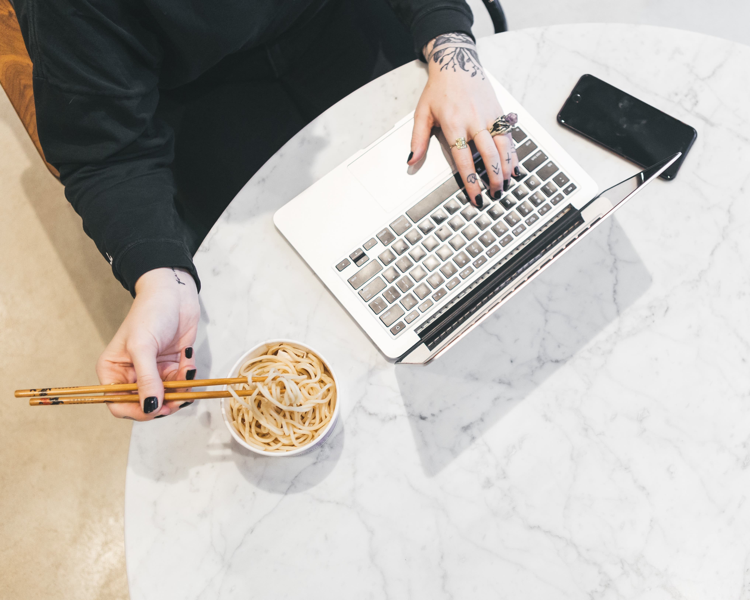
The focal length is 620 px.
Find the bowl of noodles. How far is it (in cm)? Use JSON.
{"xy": [281, 400], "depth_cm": 63.2}
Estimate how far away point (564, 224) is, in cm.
68.3
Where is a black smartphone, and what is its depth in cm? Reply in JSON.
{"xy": [625, 124], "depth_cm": 72.9}
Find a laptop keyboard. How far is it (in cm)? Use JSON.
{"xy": [451, 240], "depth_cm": 68.5}
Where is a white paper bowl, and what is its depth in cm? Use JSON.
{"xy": [290, 452], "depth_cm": 60.4}
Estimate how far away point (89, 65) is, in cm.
62.3
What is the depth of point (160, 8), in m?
0.630
